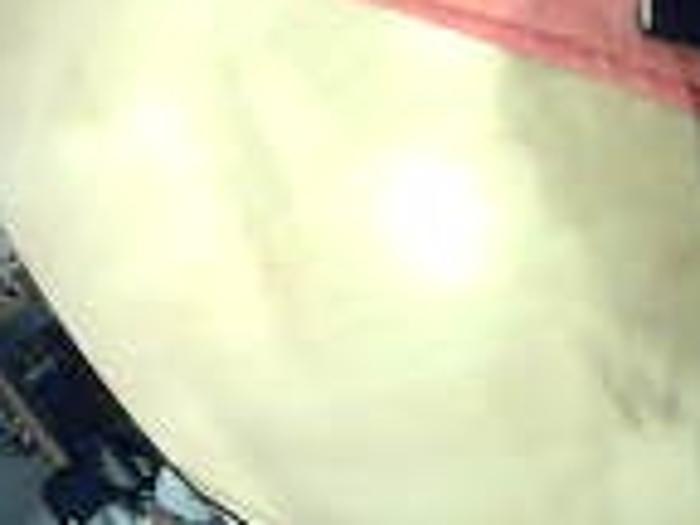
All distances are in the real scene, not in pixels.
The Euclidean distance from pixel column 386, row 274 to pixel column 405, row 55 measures 0.061 meters.
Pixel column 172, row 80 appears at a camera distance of 0.110 meters.
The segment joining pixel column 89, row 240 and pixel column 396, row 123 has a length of 0.190 meters.
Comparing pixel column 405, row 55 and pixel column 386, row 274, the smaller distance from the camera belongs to pixel column 405, row 55.
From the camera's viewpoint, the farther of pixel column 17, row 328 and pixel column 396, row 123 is pixel column 17, row 328.
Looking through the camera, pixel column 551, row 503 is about 0.123 meters away.
